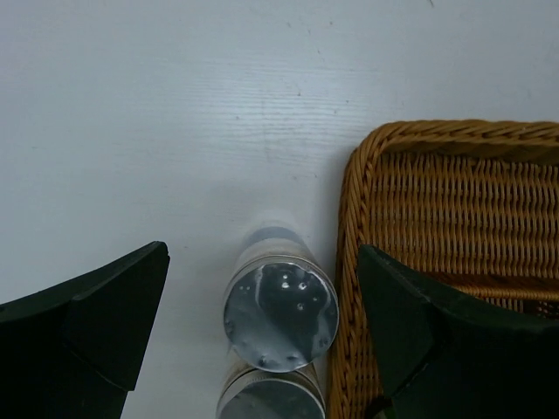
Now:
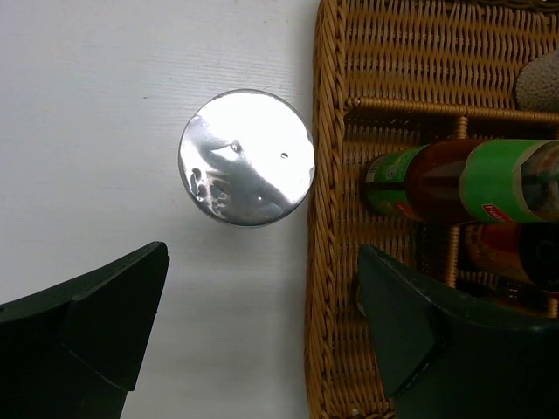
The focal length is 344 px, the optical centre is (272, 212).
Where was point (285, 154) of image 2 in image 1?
out of view
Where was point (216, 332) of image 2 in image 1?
out of view
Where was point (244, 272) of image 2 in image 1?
hidden
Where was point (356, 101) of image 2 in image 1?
hidden
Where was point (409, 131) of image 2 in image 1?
hidden
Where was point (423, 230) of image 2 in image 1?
hidden
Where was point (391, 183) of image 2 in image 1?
hidden
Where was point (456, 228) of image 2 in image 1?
hidden
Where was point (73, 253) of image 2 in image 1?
hidden
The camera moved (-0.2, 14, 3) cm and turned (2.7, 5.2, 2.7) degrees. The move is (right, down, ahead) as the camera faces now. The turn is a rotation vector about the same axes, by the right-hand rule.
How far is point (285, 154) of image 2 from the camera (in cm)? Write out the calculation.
In image 1: out of view, so can't triangulate
Depth ≈ 14.2 cm
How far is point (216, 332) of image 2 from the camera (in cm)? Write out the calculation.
In image 1: out of view, so can't triangulate
Depth ≈ 29.2 cm
